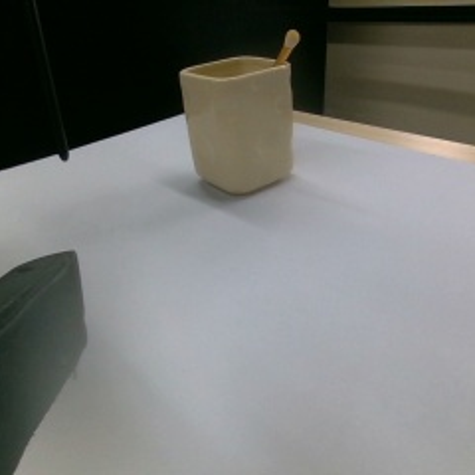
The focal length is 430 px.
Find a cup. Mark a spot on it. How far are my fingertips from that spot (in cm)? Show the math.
Where the fingertips would meet: pixel (286, 261), depth ≈ 11.2 cm
Cup: pixel (236, 123), depth ≈ 37.0 cm
Forward = object depth − fingertip depth = 37.0 − 11.2 = 25.8 cm
Right of the fingertips ≈ -2.3 cm
Down from the fingertips ≈ -10.4 cm
Distance = √(forward² + right² + down²) = √(25.8² + (-2.3)² + (-10.4)²) = 27.9 cm
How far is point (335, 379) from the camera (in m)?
0.223
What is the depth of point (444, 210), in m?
0.356
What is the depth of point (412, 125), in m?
1.606
